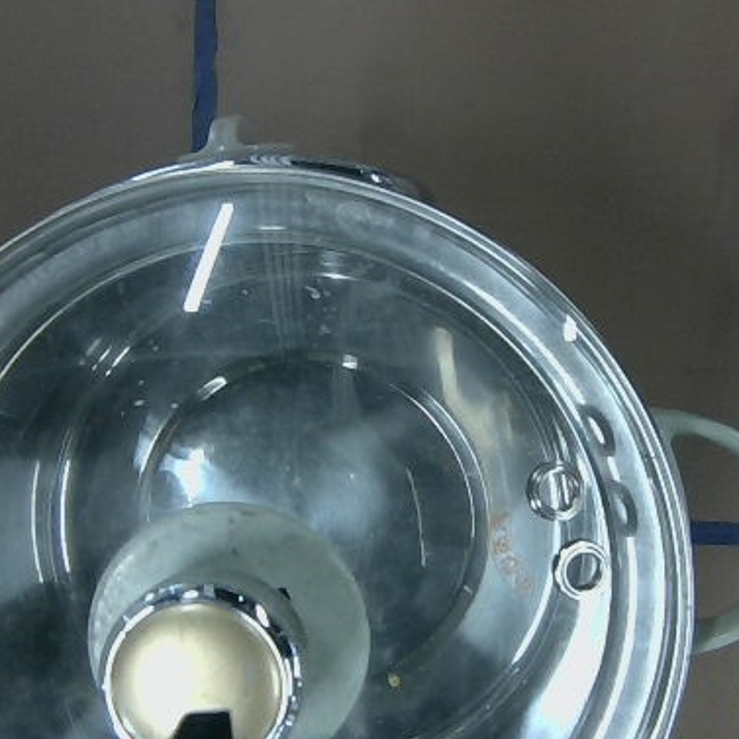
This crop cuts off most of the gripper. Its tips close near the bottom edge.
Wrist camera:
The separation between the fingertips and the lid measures 189 mm.
